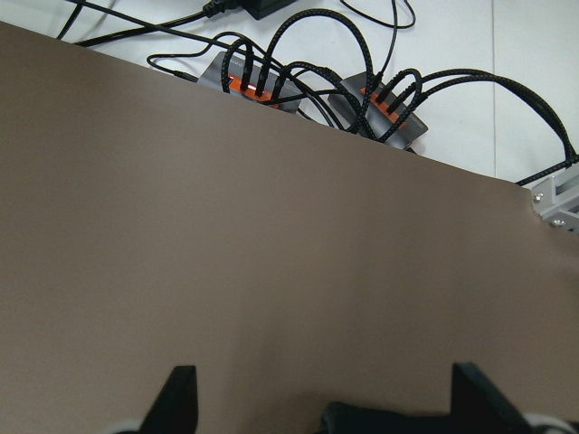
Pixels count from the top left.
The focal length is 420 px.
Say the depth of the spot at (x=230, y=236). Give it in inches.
About 11.4 in from the camera.
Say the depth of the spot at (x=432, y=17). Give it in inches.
About 22.4 in from the camera.
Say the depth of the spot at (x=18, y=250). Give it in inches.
About 10.1 in from the camera.
